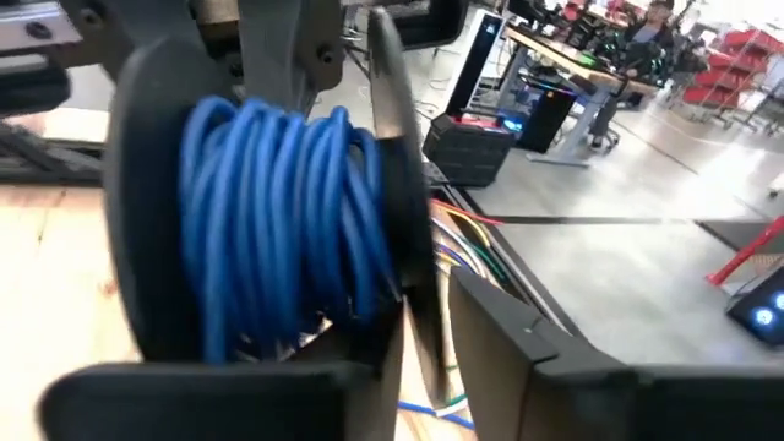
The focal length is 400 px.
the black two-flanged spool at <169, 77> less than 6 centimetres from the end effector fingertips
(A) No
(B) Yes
(A) No
